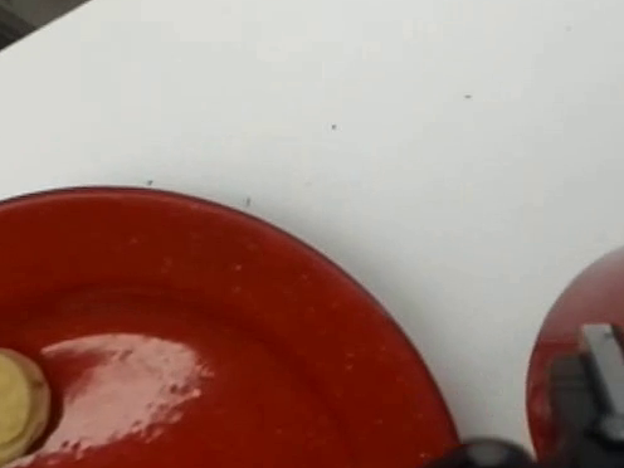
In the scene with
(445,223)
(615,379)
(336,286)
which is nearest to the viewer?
(615,379)

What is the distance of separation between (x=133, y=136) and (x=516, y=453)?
269 millimetres

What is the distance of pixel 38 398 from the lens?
0.347 meters

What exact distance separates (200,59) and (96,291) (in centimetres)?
9.4

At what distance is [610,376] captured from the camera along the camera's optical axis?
14.2 cm

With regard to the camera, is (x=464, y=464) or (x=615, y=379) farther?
(x=615, y=379)

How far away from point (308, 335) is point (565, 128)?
123 mm

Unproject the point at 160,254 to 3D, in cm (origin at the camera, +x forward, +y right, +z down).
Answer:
(33.9, -5.2, 0.8)

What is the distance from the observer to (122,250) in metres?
0.341

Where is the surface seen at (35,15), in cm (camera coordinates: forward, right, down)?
(136.9, -37.0, -29.6)

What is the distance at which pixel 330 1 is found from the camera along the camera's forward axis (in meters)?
0.356

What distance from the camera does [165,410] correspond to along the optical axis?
34.9 centimetres

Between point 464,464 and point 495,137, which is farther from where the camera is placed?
point 495,137

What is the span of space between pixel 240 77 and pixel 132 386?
0.399 feet

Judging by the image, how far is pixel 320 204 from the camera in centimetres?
35.2

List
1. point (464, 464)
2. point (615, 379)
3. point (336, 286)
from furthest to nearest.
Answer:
point (336, 286) > point (615, 379) > point (464, 464)

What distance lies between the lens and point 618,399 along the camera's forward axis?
0.441 feet

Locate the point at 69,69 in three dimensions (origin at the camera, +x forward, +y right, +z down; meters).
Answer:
(0.366, -0.088, -0.060)

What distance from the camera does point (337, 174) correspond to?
0.352 m

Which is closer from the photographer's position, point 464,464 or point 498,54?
point 464,464

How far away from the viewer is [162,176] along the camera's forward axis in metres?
0.360

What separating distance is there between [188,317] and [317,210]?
2.42 inches

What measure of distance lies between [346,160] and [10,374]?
0.465 feet
